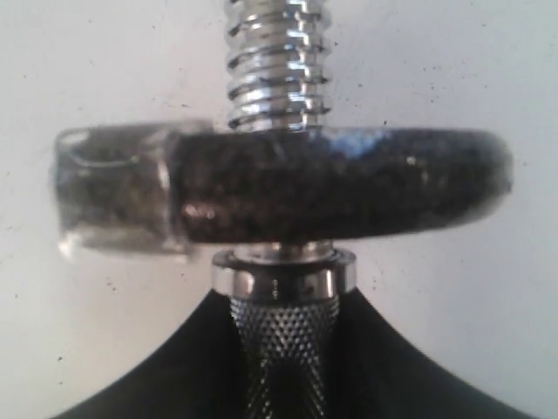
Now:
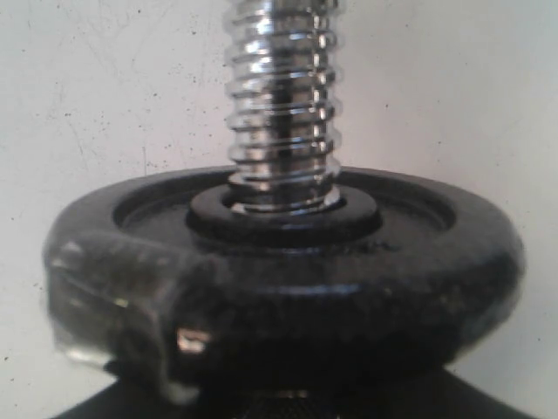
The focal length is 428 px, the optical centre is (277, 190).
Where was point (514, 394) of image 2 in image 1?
out of view
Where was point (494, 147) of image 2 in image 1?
out of view
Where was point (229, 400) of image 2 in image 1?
on the gripper
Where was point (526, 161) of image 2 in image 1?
out of view
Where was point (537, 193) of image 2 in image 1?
out of view
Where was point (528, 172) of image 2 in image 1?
out of view
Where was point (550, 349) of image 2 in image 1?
out of view
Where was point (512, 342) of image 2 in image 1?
out of view
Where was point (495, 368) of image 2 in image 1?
out of view
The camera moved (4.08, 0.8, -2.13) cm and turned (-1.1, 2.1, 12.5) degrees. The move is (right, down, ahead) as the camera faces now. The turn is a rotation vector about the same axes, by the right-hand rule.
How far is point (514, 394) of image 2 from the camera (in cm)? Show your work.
In image 1: out of view, so can't triangulate
Depth by eye ≈ 19.2 cm
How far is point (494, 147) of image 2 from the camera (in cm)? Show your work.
In image 1: out of view, so can't triangulate
Depth by eye ≈ 18.9 cm
